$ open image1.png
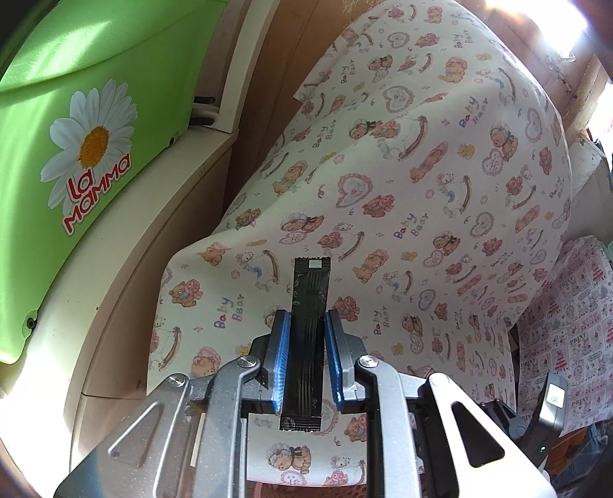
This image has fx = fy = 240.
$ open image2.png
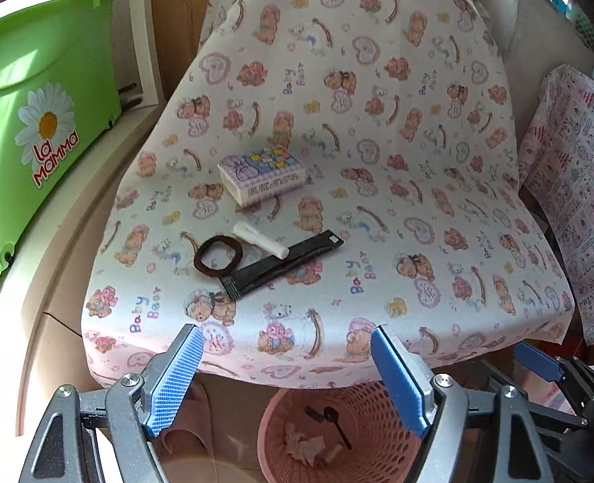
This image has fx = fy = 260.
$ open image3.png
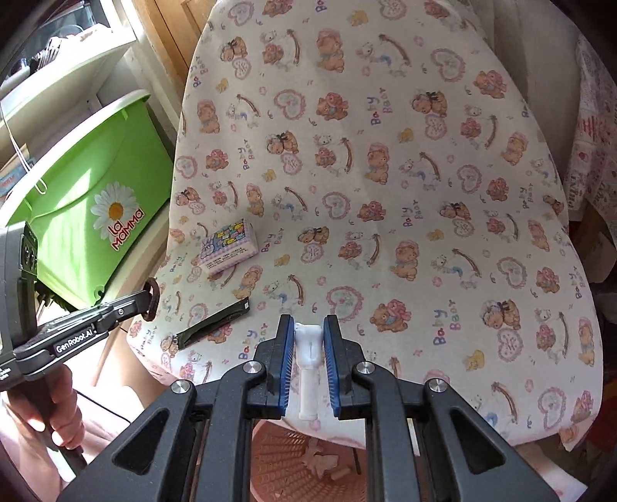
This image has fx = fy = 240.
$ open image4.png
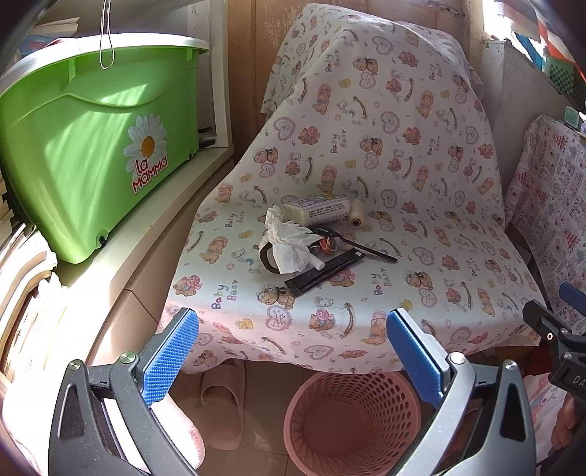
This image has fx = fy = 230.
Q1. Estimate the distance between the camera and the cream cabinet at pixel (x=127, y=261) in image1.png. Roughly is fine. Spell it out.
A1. seventeen centimetres

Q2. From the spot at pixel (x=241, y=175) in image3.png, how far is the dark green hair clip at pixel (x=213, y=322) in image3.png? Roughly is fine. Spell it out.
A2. nineteen centimetres

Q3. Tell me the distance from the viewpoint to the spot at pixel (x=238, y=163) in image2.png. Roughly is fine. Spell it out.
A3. twenty-four centimetres

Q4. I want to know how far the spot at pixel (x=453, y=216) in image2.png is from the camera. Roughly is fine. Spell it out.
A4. twenty-six centimetres

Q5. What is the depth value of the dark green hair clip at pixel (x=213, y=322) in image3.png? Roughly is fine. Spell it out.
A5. twenty-three centimetres

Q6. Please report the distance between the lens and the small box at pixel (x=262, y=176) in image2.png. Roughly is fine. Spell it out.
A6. twenty-three centimetres

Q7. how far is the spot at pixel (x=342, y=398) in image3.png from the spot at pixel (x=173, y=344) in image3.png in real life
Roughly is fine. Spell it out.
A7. twenty-five centimetres

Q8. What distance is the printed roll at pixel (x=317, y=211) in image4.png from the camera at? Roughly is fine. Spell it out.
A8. twenty-eight centimetres

